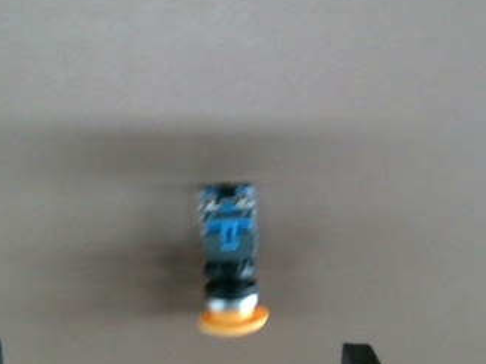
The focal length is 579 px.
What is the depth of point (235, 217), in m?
0.310
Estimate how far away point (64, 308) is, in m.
0.341
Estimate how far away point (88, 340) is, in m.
0.344
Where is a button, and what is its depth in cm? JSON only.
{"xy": [230, 271], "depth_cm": 31.3}
